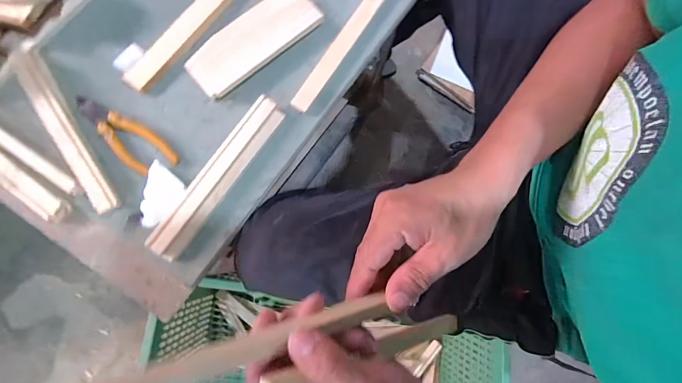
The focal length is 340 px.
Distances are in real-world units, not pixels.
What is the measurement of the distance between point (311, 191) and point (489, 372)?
0.49 meters

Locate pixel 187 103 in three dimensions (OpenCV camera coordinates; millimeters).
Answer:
(-205, -118, 450)

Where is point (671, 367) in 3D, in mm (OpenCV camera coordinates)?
(189, 100, 193)

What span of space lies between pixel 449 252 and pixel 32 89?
52.6 centimetres

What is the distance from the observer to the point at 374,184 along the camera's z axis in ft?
3.00

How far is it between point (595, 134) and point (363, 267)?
8.50 inches

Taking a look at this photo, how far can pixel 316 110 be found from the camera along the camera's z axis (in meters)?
0.46

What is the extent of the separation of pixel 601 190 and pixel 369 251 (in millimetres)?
178

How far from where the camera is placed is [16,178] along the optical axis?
15.88 inches

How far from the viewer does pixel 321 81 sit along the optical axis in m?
0.46

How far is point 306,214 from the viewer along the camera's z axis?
0.41 metres

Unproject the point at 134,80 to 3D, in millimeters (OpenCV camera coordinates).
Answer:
(-274, -147, 447)

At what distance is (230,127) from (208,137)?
0.03 metres

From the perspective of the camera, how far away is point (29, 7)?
41.8 centimetres

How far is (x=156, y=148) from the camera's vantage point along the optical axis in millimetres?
433

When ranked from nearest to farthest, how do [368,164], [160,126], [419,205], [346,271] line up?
[419,205] → [346,271] → [160,126] → [368,164]

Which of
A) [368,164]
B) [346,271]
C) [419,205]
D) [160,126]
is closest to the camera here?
[419,205]

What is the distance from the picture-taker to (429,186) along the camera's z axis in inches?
10.43

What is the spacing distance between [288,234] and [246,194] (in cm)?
8.6

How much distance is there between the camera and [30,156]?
0.40 meters

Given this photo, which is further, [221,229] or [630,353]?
[221,229]

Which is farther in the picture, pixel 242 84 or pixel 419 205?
pixel 242 84

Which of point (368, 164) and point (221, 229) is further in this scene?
point (368, 164)
